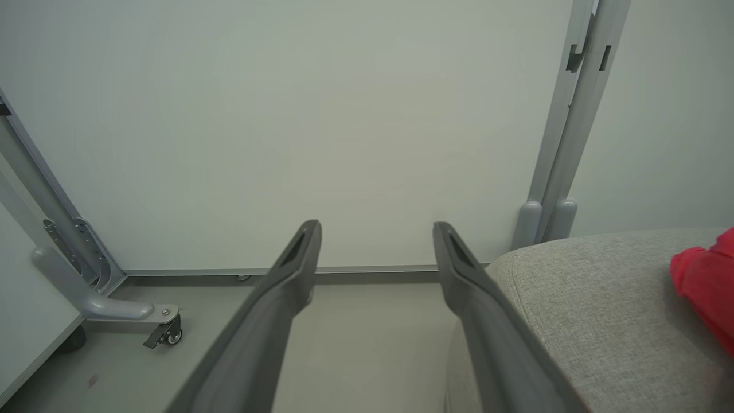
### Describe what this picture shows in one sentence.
Two dark gripper fingers reach toward pale panels with grey metal frames, with a caster wheel on the floor at left and a grey fabric-covered seat or cushion holding a red item at right.

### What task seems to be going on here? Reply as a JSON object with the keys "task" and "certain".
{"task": "unclear; the gripper is open and empty, perhaps before handling the red item on the grey fabric surface", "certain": false}

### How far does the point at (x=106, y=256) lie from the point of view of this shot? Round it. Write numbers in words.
sixty-four centimetres

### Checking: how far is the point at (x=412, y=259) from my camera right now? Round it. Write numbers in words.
sixty-one centimetres

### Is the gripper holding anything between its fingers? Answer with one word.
No

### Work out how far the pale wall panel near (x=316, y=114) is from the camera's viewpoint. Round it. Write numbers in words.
forty-six centimetres

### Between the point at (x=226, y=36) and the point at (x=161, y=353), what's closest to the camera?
the point at (x=226, y=36)

